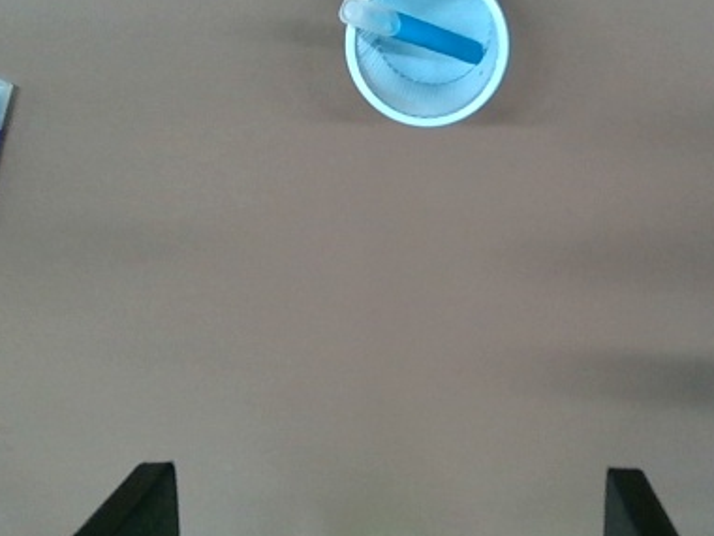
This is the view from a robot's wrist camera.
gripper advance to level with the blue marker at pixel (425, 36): 28 centimetres
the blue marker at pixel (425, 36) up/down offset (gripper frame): up by 14 centimetres
